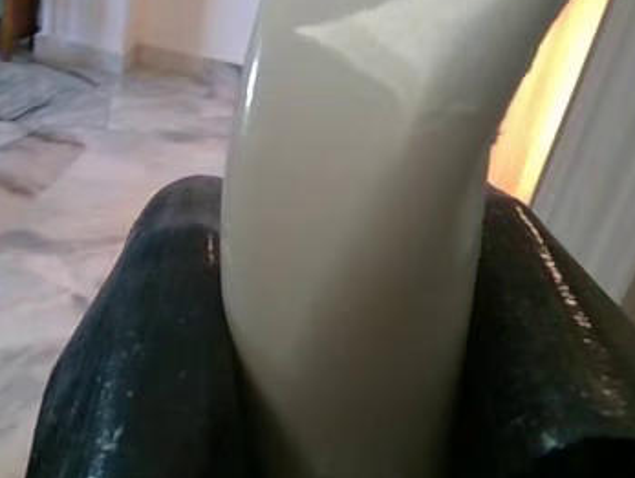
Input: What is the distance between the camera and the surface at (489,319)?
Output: 6.4 centimeters
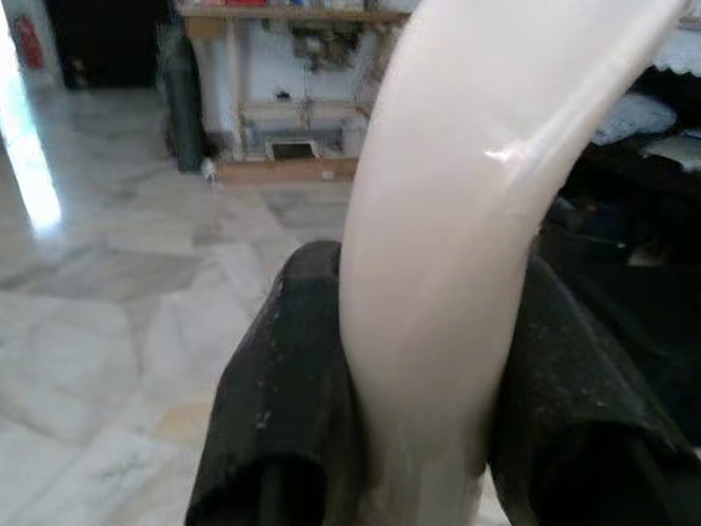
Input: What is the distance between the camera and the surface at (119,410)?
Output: 106.6 centimeters
